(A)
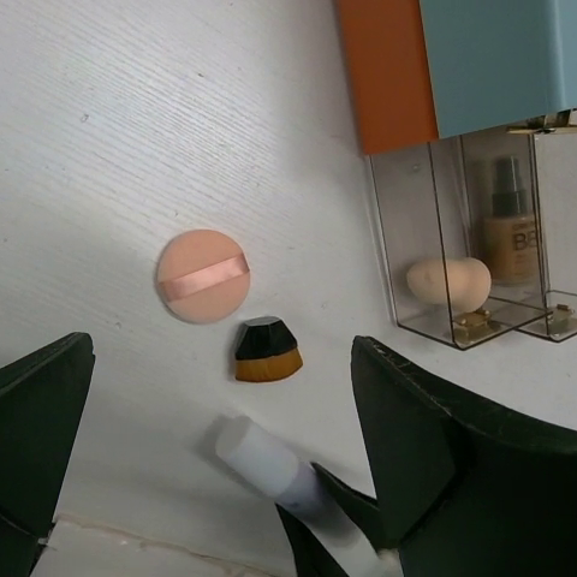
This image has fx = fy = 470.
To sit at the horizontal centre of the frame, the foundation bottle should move left.
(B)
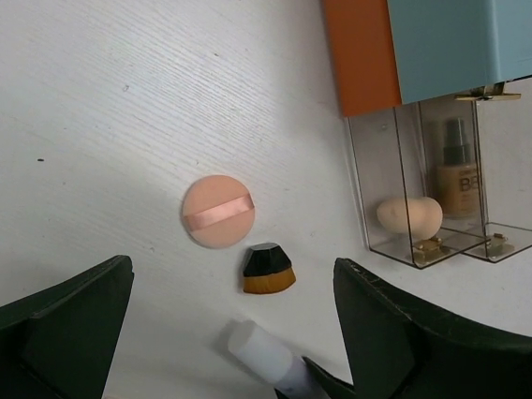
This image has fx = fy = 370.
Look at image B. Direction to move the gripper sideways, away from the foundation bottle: left.
